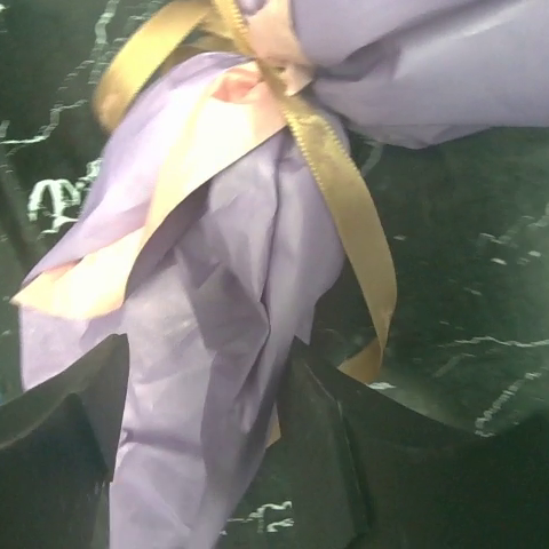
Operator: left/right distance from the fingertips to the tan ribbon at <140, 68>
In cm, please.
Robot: left 1.7
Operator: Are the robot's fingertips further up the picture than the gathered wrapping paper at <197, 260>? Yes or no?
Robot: No
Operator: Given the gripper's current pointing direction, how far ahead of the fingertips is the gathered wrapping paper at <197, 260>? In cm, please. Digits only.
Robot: 0.8
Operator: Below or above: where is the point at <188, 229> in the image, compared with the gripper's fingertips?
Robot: Above
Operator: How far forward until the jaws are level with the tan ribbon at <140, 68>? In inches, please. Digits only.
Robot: 2.5
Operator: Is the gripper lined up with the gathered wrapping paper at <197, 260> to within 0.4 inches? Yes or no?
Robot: No
